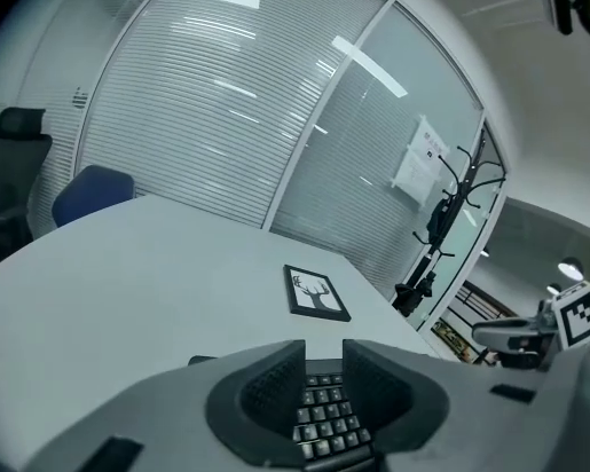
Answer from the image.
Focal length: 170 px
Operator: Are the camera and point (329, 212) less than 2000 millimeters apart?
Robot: Yes.
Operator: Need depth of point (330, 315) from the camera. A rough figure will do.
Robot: 354 millimeters.
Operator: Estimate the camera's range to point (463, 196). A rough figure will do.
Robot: 624 millimeters.
